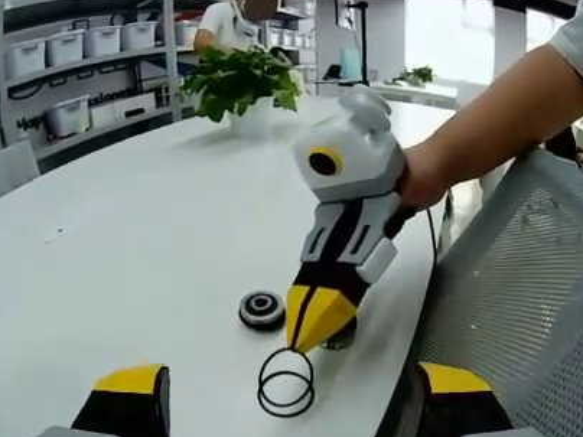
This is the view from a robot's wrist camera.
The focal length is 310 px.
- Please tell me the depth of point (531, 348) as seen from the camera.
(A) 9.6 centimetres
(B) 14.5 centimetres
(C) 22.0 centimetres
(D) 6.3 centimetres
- (B)
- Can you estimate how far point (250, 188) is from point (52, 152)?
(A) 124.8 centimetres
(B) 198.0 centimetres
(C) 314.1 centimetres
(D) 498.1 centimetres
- (B)
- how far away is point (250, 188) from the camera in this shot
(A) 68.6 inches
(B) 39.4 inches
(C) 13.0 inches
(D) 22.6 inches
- (D)
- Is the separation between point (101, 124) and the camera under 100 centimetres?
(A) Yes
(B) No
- (B)
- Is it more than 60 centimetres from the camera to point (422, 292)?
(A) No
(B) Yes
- (A)
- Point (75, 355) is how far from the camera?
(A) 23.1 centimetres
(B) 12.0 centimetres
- (A)
